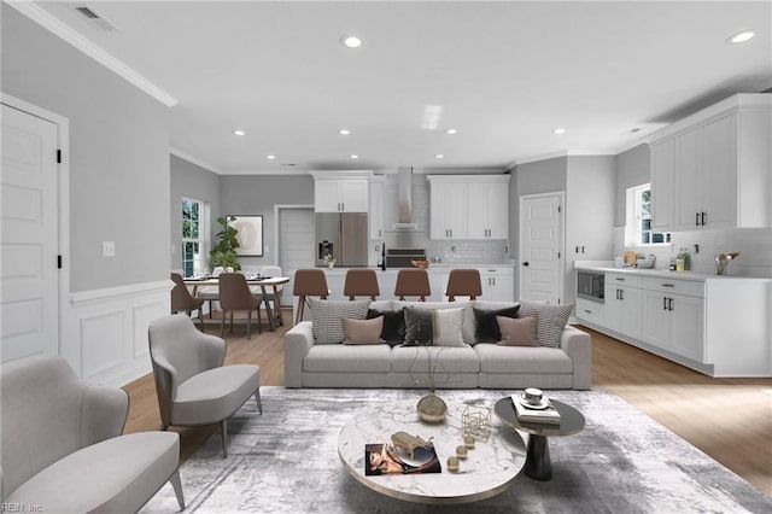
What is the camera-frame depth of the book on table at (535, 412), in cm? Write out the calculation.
Edge pixels: (514, 410), (559, 414)
Real span across the line of sight ~ 24.3 cm
Span in the image = sqrt((559 - 514)**2 + (414 - 410)**2) = 45 px
Focal length ~ 370 px
Distance = focal length * real span / span in the image = 370 * 24.3 / 45 = 199.8 cm
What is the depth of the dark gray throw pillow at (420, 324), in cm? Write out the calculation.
Edge pixels: (418, 307), (418, 346)
Real span across the line of sight ~ 35.7 cm
Span in the image = 346 - 307 = 39 px
Distance = focal length * real span / span in the image = 370 * 35.7 / 39 = 338.7 cm
